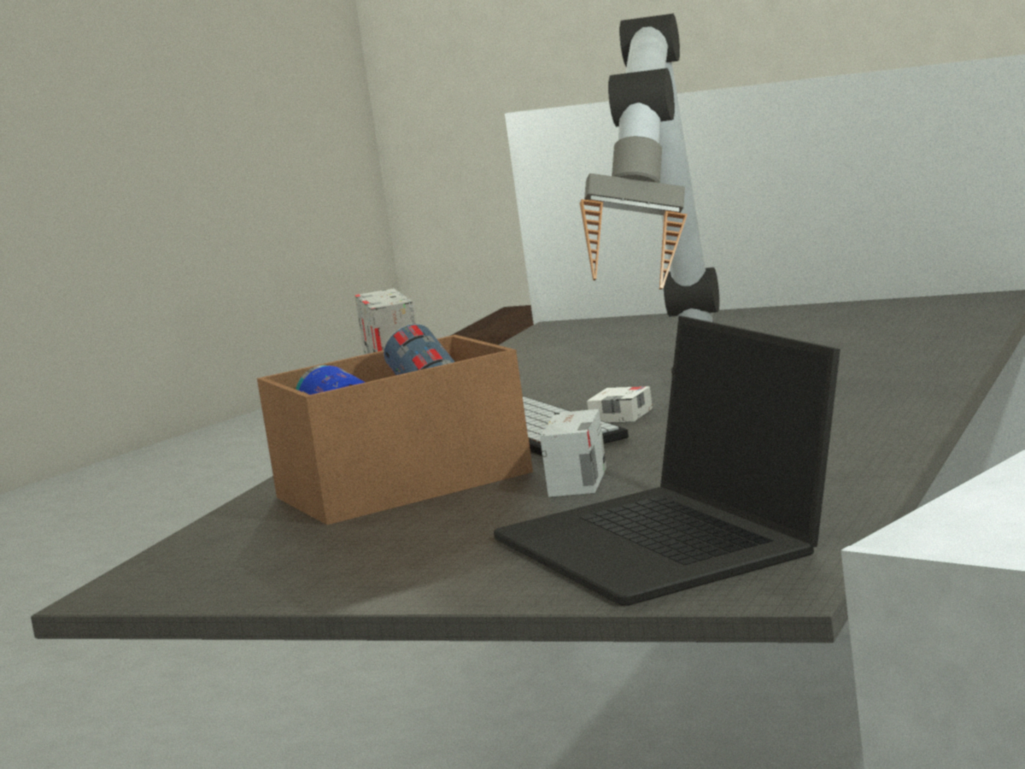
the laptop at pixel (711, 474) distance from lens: 7.5 ft.
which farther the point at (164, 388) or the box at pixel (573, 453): The point at (164, 388).
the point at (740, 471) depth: 7.3 ft.
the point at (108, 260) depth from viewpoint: 20.0 ft.
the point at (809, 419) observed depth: 6.8 ft.
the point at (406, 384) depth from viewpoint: 8.2 ft.
